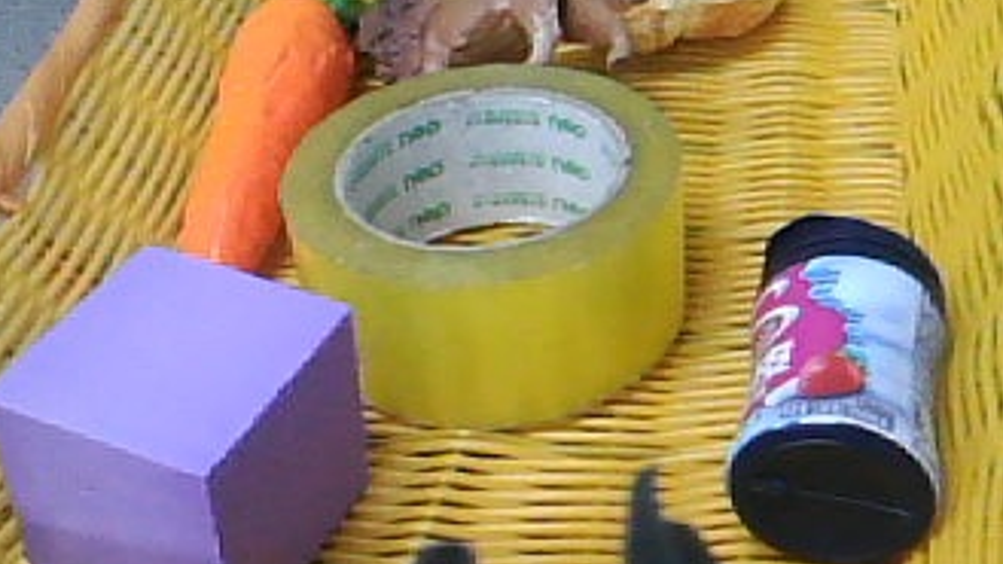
When the tape and the yellow basket near (903, 96) are compared by distance to the camera, the closer is the tape.
The estimated distance from the carrot near (288, 71) to the purple block near (181, 431) is 18.7 cm.
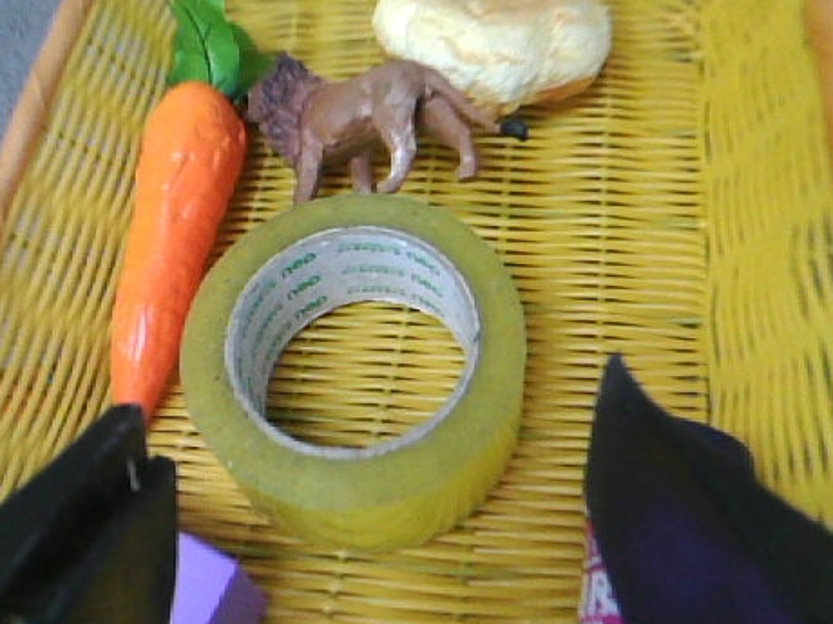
When the yellow basket and the tape are compared by distance to the camera, the closer is the tape.
The estimated distance from the tape near (384, 496) to the purple block near (220, 608) is 5.3 cm.
